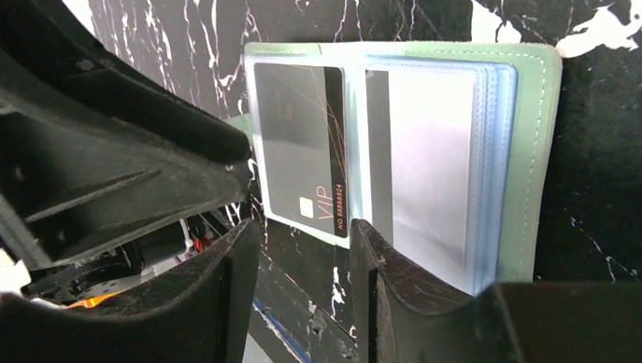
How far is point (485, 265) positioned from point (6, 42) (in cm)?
19.9

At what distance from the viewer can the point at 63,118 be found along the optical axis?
0.136m

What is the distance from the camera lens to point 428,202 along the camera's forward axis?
5.95 inches

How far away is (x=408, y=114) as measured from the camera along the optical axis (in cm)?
14.7

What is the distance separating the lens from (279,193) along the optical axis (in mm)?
225

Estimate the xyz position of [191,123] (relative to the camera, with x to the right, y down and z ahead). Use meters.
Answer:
(-0.060, -0.027, 0.187)

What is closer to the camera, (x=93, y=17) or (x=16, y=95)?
(x=16, y=95)

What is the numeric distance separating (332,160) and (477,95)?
82 millimetres

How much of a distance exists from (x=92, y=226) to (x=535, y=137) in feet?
0.550

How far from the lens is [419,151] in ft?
0.483

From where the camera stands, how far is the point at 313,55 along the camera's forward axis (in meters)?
0.180

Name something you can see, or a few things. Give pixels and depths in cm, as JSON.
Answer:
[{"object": "dark credit card", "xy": [300, 138], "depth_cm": 20.0}, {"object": "pale credit card", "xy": [421, 161], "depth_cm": 14.8}]

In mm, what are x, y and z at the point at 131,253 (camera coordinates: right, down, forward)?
(-178, 67, 379)

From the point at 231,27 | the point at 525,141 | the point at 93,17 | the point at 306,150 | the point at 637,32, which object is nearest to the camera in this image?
the point at 637,32

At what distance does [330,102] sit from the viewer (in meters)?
0.180

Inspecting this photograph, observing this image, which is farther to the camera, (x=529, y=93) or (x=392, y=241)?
(x=392, y=241)

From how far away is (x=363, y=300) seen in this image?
10.5 cm

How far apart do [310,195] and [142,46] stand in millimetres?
298
